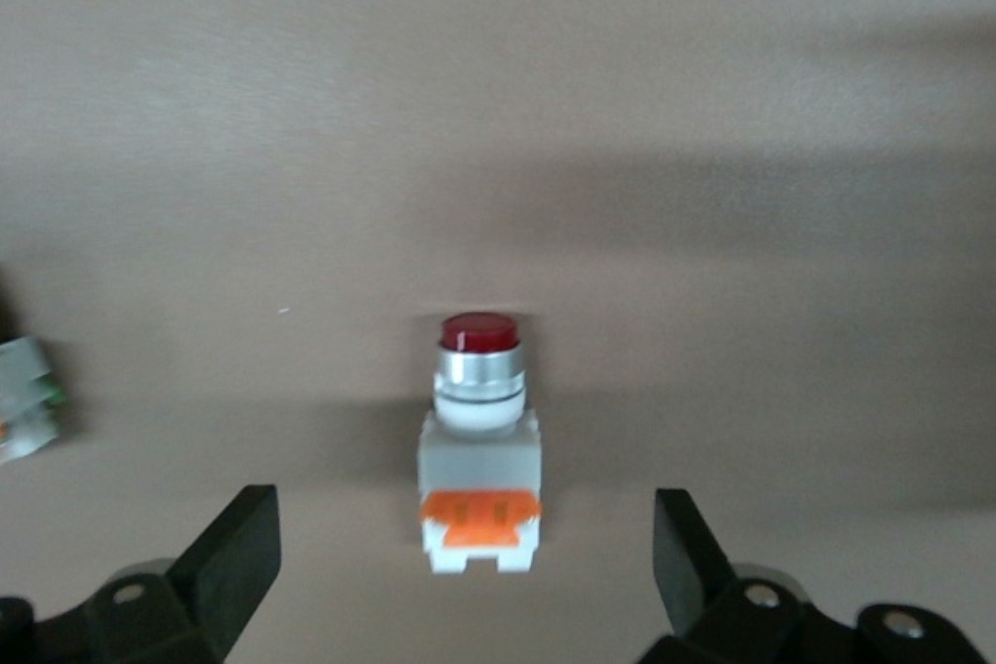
Compute the x-y correction (gripper frame, no approach) needed to point the gripper at the red button near [482, 442]. I need it in cm. Tell me briefly. Answer: 0.3 cm right and 1.1 cm up.
In the direction the fingers point, how far is the red button near [482, 442] ahead of the jaws, in cm? Tell me briefly. Answer: 3.1 cm.
